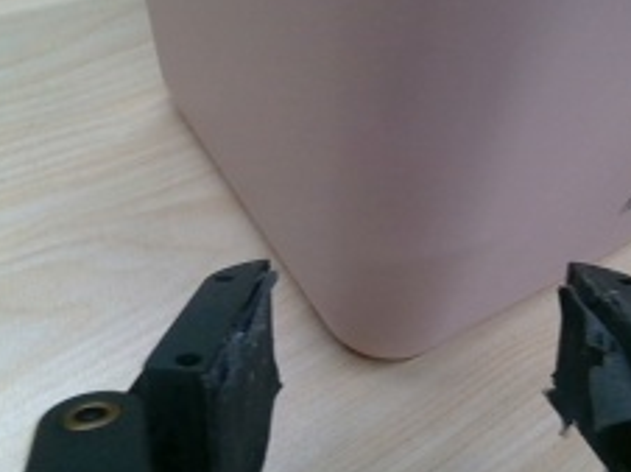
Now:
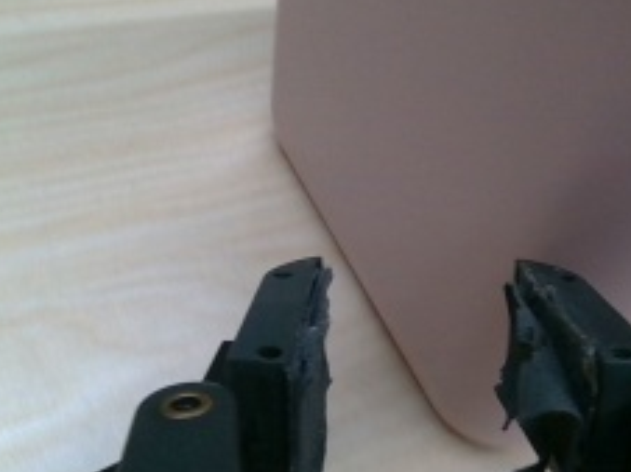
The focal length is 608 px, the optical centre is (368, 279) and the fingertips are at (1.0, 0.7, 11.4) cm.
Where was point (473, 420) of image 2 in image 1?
[382, 342]
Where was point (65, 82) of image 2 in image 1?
out of view
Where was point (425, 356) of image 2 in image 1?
[330, 298]
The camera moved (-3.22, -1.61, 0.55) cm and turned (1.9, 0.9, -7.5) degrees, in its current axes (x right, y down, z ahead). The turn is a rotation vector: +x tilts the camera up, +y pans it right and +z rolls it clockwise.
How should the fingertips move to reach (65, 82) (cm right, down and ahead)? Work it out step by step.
In image 1: out of view, so can't triangulate
Depth by eye ≈ 21.6 cm
Right of the camera ≈ -10.9 cm
Down from the camera ≈ -7.1 cm
Offset = (right, down, depth) − fingertips = (-10.9, -7.1, 21.6) − (1.0, 0.7, 11.4) = (-11.9, -7.8, 10.2) cm
Would the fingertips close on that exact spot? no
